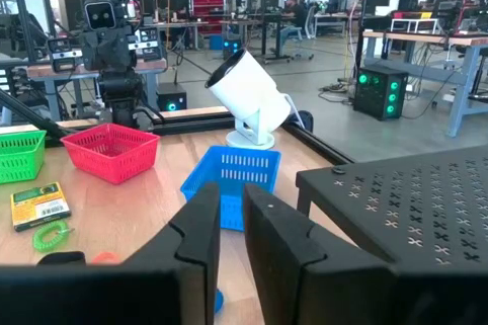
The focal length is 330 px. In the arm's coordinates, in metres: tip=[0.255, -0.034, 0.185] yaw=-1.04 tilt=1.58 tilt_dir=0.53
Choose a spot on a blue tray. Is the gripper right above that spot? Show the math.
Blue tray: pixel (232, 167)
Where the gripper would land: below the image
Offset right in the image ≈ 0.029 m
Offset up in the image ≈ 0.385 m
Image right, in the arm's axes = (cos(yaw), sin(yaw)) = (cos(-1.04), sin(-1.04)) = (0.506, -0.862)
Image up, in the arm's axes = (-sin(yaw), cos(yaw)) = (0.862, 0.506)
Move = offset right · image right + offset up · image up = 0.029 · (0.506, -0.862) + 0.385 · (0.862, 0.506) = (0.347, 0.170) m
New position = tip + move = (0.255, -0.034) + (0.347, 0.170) = (0.602, 0.136) m
Length of the move = √(0.347² + 0.170²) = 0.386 m
Lined up (within 0.02 m)? 0.386 ≥ 0.02, so no
